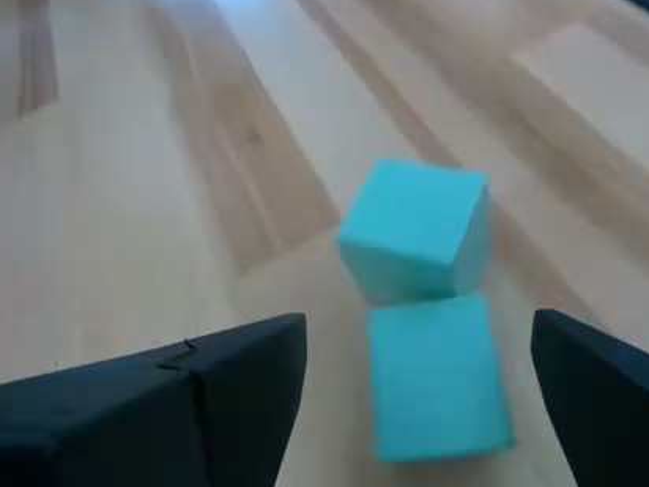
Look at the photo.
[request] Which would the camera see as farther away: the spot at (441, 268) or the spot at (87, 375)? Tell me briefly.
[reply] The spot at (441, 268) is the more distant one.
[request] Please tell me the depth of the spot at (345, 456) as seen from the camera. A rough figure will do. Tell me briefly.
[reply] It's roughly 12 centimetres from the lens.
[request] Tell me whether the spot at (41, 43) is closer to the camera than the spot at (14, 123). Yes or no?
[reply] No
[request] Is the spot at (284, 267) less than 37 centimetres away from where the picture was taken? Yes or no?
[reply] Yes
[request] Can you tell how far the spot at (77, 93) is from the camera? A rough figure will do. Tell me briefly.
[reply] Roughly 26 centimetres from the viewpoint.
